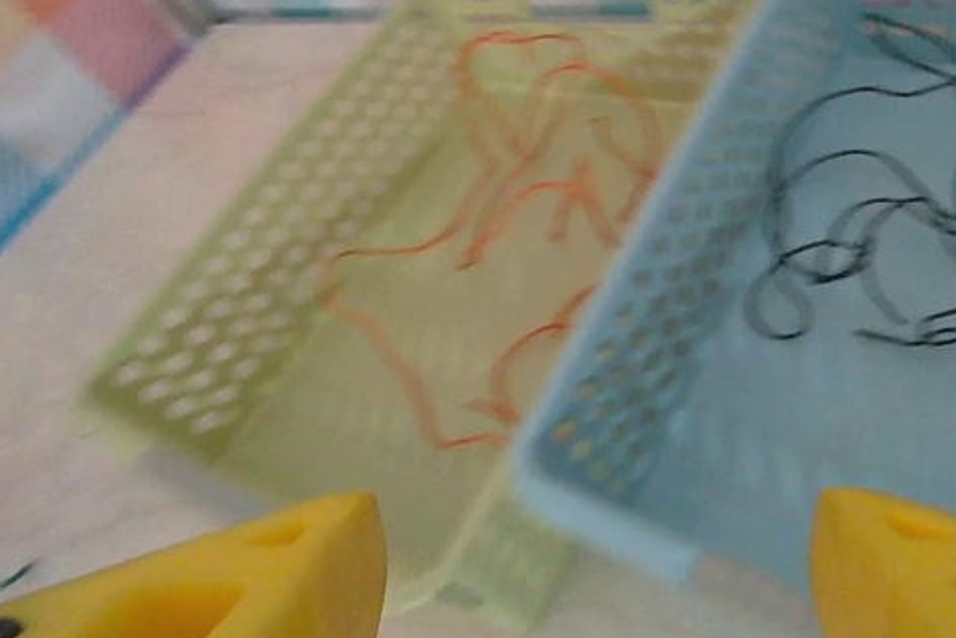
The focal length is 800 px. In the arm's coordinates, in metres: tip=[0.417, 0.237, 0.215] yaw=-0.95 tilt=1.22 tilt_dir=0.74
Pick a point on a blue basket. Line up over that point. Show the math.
Blue basket: at (683, 440)
Going straight down, the gripper lands: below the picture
Gap right in the picture ≈ -0.025 m
Gap up in the picture ≈ 0.113 m
Picture right, in the arm's axes = (cos(yaw), sin(yaw)) = (cos(-0.95), sin(-0.95)) = (0.582, -0.813)
Picture up, in the arm's axes = (-sin(yaw), cos(yaw)) = (0.813, 0.582)
Move = gap right · picture right + gap up · picture up = -0.025 · (0.582, -0.813) + 0.113 · (0.813, 0.582) = (0.077, 0.086) m
New position = tip + move = (0.417, 0.237) + (0.077, 0.086) = (0.494, 0.323) m
Length of the move = √(0.077² + 0.086²) = 0.115 m
Lined up before moving (within 0.02 m)? 0.115 ≥ 0.02, so no
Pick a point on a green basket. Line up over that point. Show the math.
Green basket: at (237, 375)
Going straight down, the gripper lands: below the picture
Gap right in the picture ≈ -0.237 m
Gap up in the picture ≈ 0.173 m
Picture right, in the arm's axes = (cos(yaw), sin(yaw)) = (cos(-0.95), sin(-0.95)) = (0.582, -0.813)
Picture up, in the arm's axes = (-sin(yaw), cos(yaw)) = (0.813, 0.582)
Move = gap right · picture right + gap up · picture up = -0.237 · (0.582, -0.813) + 0.173 · (0.813, 0.582) = (0.003, 0.293) m
New position = tip + move = (0.417, 0.237) + (0.003, 0.293) = (0.420, 0.530) m
Length of the move = √(0.003² + 0.293²) = 0.293 m
Lined up before moving (within 0.02 m)? 0.293 ≥ 0.02, so no
